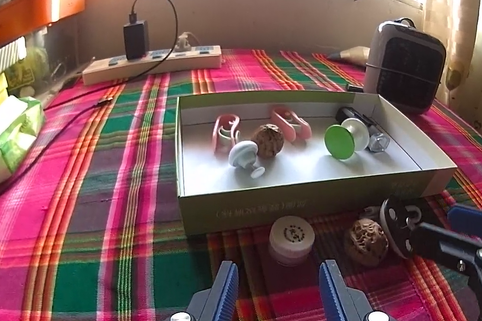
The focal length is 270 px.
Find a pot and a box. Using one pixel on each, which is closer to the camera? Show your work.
Pot: at (291, 239), depth ≈ 15.4 cm
Box: at (311, 204), depth ≈ 17.9 cm
Depths: 15.4 < 17.9
Closer: pot
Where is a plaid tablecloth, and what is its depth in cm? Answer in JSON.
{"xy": [75, 209], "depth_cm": 16.9}
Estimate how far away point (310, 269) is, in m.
0.162
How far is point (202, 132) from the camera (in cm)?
25.1
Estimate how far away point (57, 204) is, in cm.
16.8
